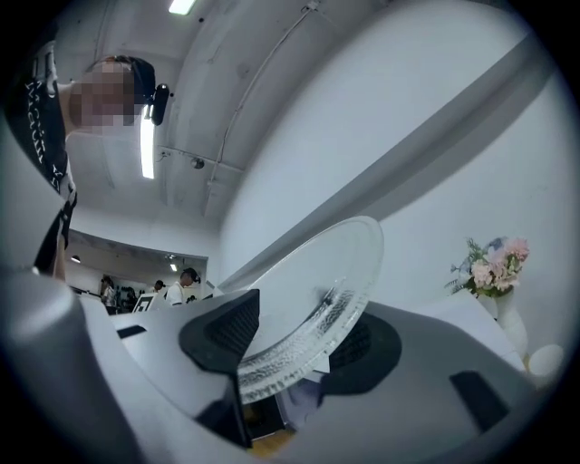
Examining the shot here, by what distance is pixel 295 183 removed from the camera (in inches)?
33.50

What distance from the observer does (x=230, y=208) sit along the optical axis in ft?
7.746

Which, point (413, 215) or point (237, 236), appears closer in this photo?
point (413, 215)

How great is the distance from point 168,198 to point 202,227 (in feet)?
3.347

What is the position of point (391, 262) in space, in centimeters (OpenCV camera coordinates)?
(40.9, 13.6, 47.3)

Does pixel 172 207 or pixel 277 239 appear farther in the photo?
pixel 172 207

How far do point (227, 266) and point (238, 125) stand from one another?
2.008m

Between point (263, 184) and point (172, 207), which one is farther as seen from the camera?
point (172, 207)

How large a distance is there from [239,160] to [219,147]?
0.391m

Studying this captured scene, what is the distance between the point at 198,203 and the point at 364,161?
327.5 cm

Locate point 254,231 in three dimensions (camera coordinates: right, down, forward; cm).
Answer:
(-34.6, 2.5, 125.7)

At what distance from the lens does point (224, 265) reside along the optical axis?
2083 millimetres

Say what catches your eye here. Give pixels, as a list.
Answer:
- plate [327,271]

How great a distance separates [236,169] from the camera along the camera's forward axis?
206.0 cm

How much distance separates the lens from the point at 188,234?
256.4cm

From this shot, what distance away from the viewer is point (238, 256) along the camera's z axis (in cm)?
152.3

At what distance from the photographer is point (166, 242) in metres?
2.160

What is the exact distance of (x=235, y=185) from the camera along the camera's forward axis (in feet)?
7.758
